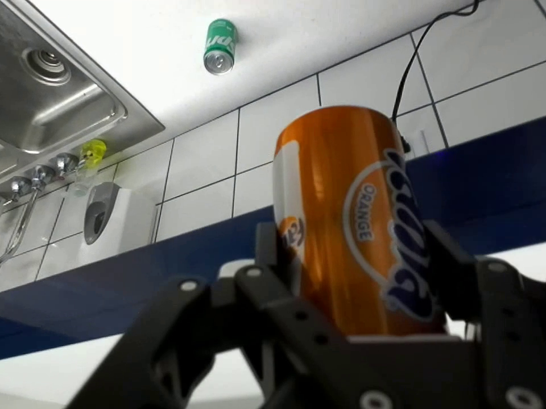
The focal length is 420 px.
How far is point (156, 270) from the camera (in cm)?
31.7
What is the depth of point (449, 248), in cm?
14.0
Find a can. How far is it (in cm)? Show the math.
Pixel: (331, 187)
Opposite edges: (283, 243), (419, 212)
Apparent span = sqrt((419 - 283)^2 + (243 - 212)^2) = 139 px
Actual span ≈ 4.9 cm
Distance = focal length * actual span / apparent span = 420 * 4.9 / 139 = 14.8 cm
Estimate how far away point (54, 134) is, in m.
1.08
